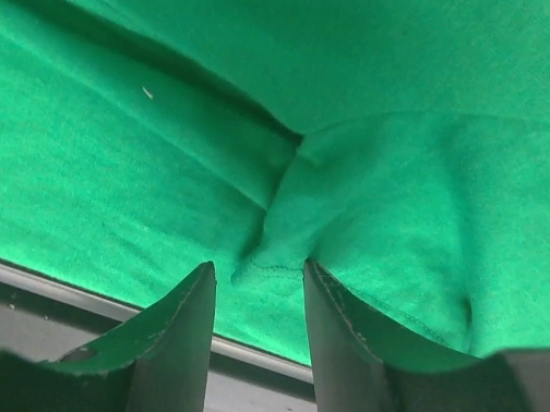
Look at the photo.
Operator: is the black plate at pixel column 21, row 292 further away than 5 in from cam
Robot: Yep
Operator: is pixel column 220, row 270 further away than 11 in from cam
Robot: Nope
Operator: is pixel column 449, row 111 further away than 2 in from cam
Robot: Yep
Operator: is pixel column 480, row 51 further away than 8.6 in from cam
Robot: Nope
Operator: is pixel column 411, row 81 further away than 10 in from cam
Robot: Nope
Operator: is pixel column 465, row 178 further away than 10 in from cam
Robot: Nope
